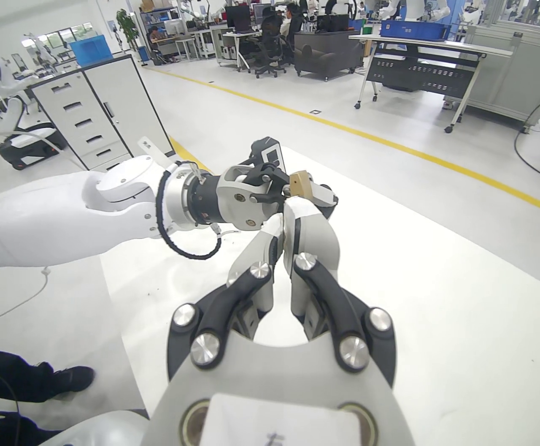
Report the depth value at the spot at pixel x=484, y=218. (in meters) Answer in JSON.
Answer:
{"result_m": 1.155}
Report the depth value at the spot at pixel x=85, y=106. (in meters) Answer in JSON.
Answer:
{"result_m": 1.474}
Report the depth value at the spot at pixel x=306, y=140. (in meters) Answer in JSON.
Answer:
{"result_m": 2.061}
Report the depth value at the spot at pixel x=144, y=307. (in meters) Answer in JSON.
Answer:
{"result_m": 0.366}
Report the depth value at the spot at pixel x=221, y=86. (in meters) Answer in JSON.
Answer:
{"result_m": 3.864}
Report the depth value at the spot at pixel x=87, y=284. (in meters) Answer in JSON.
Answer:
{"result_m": 1.183}
